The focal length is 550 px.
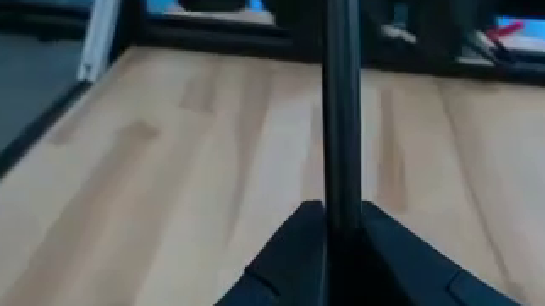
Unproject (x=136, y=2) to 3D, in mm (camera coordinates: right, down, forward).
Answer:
(-160, -178, 651)

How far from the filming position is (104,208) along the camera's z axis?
40.8cm

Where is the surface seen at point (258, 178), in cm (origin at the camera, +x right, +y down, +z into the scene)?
(-1.1, 2.0, 45.1)

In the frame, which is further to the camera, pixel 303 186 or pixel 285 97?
pixel 285 97

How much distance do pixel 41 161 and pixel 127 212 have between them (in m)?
0.104

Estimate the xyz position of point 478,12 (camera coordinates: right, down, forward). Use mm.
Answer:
(90, -61, 233)

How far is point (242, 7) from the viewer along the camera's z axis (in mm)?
260

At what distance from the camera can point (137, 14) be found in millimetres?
659

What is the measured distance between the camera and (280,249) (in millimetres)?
83

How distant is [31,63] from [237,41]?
0.236 meters

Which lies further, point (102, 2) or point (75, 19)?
point (75, 19)

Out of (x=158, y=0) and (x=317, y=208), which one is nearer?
(x=317, y=208)

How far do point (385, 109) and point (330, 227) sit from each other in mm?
498

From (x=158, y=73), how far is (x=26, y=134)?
0.172m

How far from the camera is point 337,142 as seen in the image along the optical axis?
0.094 m

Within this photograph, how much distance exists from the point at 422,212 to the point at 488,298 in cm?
36.9

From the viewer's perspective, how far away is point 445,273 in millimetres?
74

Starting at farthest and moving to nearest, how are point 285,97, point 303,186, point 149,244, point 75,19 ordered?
point 75,19
point 285,97
point 303,186
point 149,244

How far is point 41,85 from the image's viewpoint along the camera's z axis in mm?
579

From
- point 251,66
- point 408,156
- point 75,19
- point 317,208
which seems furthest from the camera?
point 75,19

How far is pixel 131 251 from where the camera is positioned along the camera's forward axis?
1.218ft

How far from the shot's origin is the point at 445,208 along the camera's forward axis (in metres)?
0.430

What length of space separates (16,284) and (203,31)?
0.424 metres
